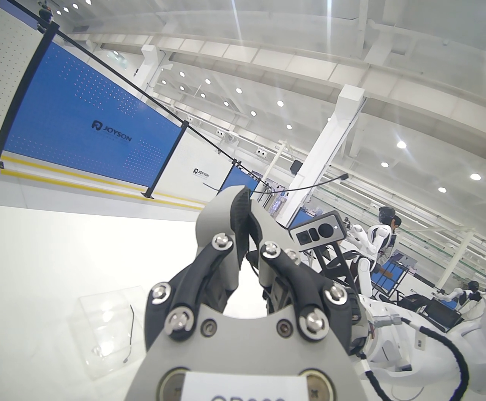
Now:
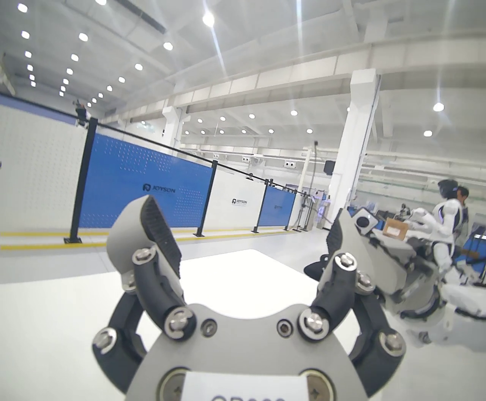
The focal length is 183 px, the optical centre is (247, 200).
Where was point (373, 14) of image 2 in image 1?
[382, 37]
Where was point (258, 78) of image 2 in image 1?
[256, 53]
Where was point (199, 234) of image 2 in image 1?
[148, 195]
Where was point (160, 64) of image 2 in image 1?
out of view
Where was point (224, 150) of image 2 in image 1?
[200, 115]
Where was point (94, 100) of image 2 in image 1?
[66, 9]
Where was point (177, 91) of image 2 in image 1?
[165, 31]
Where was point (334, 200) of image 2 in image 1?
[291, 198]
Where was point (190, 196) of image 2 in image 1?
[149, 152]
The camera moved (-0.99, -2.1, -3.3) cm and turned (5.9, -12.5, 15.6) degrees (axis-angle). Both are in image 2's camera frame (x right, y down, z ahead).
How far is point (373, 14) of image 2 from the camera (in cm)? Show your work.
Match in image 1: (382, 37)
Lens distortion: too large to triangulate
Depth ≈ 325.5 cm
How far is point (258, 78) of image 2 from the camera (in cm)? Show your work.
Match in image 1: (256, 53)
Lens distortion: too large to triangulate
Depth ≈ 489.9 cm
